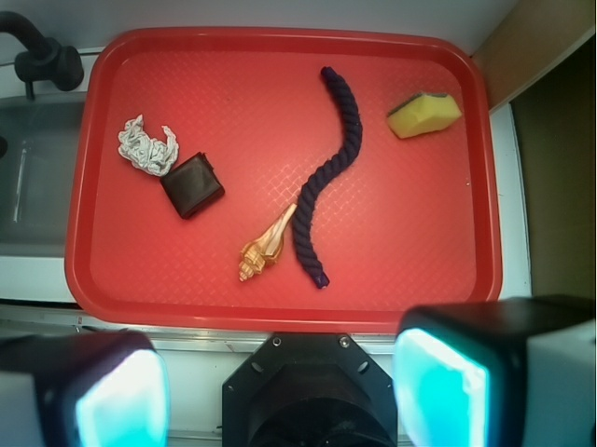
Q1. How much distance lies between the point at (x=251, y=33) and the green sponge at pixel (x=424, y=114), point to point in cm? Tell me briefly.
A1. The distance is about 19.6 cm.

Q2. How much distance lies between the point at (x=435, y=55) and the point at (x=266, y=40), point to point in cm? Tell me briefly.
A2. The distance is about 18.3 cm.

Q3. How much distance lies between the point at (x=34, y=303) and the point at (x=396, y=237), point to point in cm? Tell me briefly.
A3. The distance is about 36.8 cm.

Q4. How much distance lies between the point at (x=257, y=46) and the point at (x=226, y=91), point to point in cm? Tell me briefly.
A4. The distance is about 6.1 cm.

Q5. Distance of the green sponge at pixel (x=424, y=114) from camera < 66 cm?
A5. yes

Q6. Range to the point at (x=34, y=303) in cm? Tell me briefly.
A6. About 29.1 cm from the camera.

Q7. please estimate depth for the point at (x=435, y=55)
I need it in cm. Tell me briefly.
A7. Somewhere near 32.0 cm.

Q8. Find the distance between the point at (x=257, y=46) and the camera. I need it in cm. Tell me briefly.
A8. 32.0 cm.

